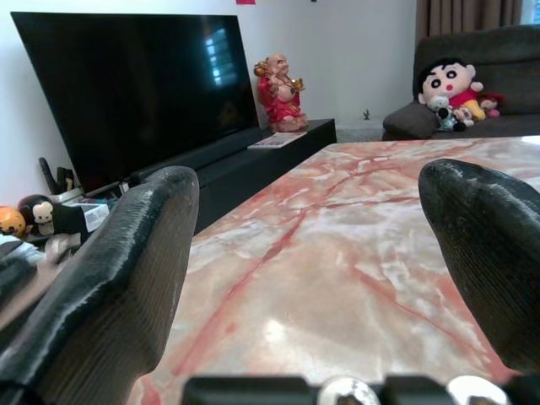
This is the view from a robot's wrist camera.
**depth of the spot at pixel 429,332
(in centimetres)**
Estimated at 27.0 centimetres.

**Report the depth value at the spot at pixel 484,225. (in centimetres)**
Estimated at 7.0 centimetres.

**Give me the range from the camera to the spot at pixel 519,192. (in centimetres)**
The camera is 6.7 centimetres from the spot at pixel 519,192.

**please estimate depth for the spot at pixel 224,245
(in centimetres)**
It's 46.1 centimetres away.

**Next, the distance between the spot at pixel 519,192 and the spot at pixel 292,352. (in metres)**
Looks like 0.246 metres.

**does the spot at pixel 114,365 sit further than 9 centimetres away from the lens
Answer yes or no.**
no

